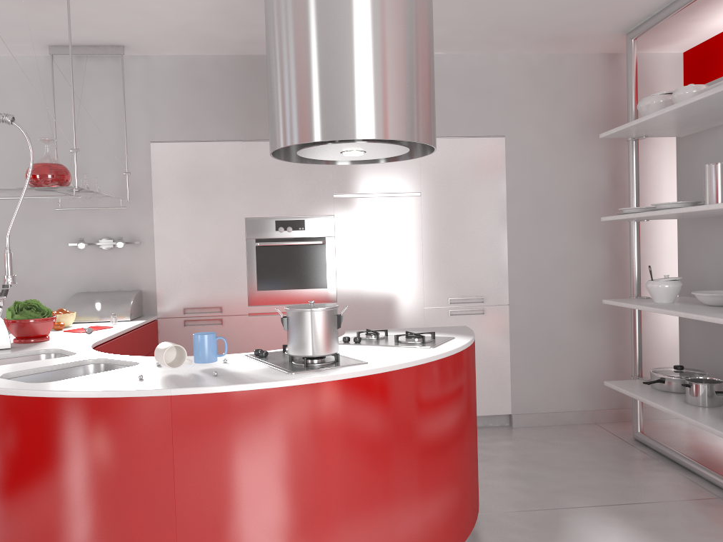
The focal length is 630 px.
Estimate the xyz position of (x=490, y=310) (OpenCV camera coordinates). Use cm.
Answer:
(90, 28, 441)

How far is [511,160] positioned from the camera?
440cm

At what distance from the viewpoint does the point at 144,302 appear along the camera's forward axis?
421cm

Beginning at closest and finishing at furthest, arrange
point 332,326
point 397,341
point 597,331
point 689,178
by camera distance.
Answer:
1. point 332,326
2. point 397,341
3. point 689,178
4. point 597,331

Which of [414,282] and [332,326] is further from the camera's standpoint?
[414,282]

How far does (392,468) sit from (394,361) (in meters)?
0.36

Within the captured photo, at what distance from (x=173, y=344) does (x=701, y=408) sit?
2655mm

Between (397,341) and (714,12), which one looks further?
(714,12)

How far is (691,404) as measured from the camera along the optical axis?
330cm

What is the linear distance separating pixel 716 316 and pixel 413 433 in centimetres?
161

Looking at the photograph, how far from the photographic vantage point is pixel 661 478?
3400 mm

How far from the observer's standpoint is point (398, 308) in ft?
14.3

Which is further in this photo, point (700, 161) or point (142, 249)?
point (142, 249)

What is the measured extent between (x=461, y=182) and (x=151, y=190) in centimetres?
208

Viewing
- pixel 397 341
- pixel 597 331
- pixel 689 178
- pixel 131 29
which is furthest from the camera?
pixel 597 331

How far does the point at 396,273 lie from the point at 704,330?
76.5 inches

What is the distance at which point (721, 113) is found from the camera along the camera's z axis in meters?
3.25

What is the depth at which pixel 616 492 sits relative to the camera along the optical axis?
10.6 feet

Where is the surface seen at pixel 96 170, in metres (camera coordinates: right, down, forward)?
(-1.74, -0.66, 4.16)

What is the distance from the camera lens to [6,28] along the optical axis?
3604mm

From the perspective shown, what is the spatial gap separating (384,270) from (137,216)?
5.53 feet

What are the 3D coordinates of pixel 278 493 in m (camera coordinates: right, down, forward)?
(-0.25, 0.69, 1.95)

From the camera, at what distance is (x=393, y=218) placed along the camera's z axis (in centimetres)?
433
